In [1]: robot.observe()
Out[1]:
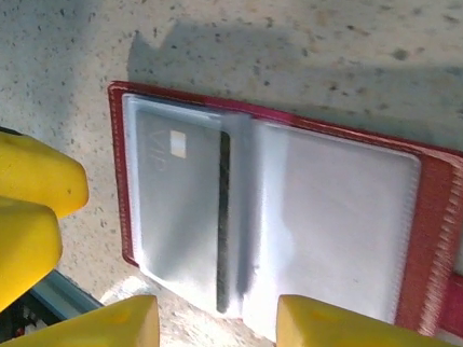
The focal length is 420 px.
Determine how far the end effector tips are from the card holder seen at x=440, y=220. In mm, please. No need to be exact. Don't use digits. Seventy-two millimetres
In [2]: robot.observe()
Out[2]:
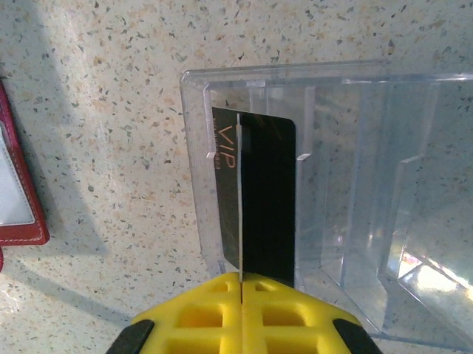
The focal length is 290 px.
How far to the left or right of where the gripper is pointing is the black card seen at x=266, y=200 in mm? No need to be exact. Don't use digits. Eight millimetres right
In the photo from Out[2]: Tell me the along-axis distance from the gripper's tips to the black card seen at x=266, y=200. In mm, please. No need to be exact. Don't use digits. Eleven millimetres
